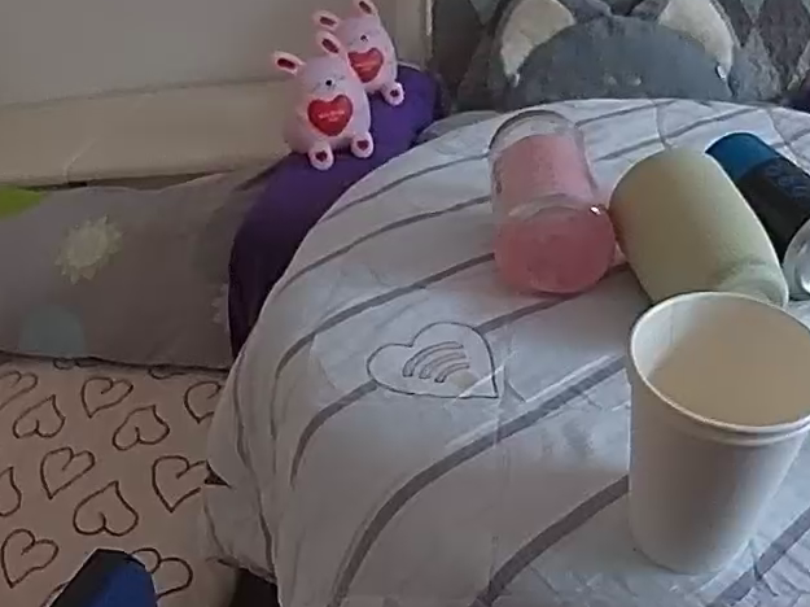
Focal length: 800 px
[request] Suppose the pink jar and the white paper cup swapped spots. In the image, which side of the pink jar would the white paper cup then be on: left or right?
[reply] Left
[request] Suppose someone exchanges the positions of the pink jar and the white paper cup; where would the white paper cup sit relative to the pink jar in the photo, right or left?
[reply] Left
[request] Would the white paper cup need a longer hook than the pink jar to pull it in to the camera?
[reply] No
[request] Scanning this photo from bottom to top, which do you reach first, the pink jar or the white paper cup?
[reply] The white paper cup
